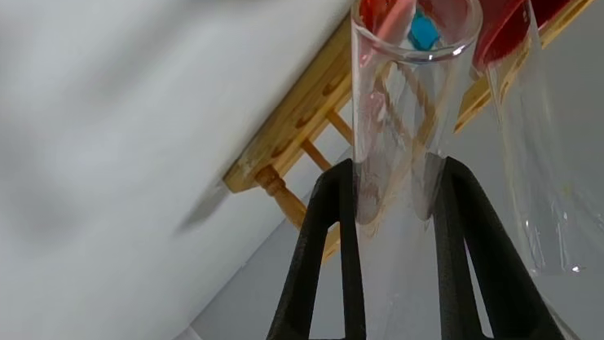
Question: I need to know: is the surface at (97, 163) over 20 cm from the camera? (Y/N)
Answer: Y

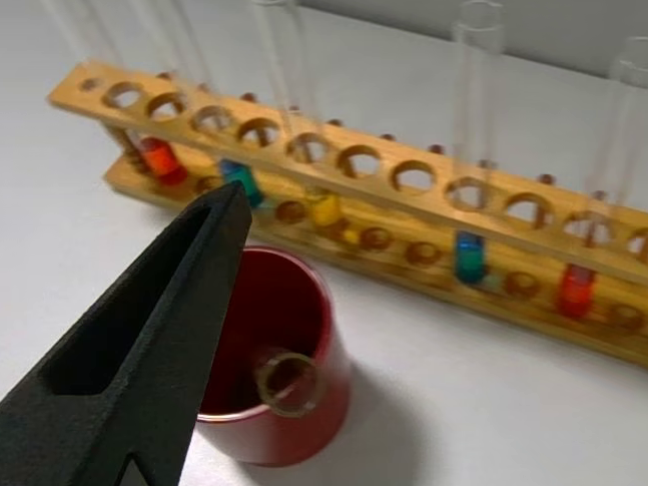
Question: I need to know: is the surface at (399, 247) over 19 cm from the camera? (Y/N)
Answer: Y

